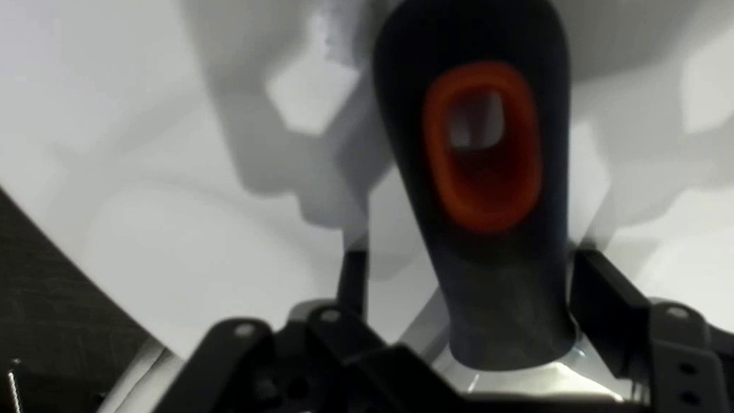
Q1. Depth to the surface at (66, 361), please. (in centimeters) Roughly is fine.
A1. 155 cm.

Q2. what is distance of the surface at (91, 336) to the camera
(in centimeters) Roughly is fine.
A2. 146 cm.

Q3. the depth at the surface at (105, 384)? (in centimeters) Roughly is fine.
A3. 164 cm.

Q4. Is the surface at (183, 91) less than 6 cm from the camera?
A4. No.

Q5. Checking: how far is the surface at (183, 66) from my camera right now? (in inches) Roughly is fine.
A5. 5 in.

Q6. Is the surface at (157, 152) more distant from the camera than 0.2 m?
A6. No.

